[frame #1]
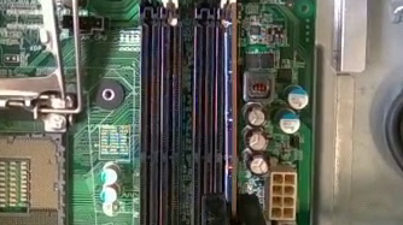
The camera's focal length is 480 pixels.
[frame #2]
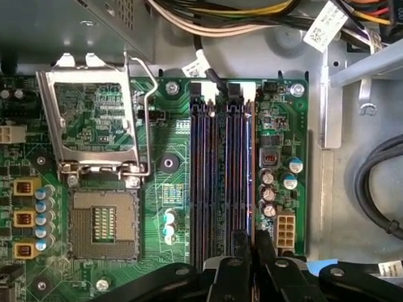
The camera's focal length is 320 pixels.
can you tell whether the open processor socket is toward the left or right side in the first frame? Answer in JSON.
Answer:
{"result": "left"}
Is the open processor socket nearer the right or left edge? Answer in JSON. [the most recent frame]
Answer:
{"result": "left"}
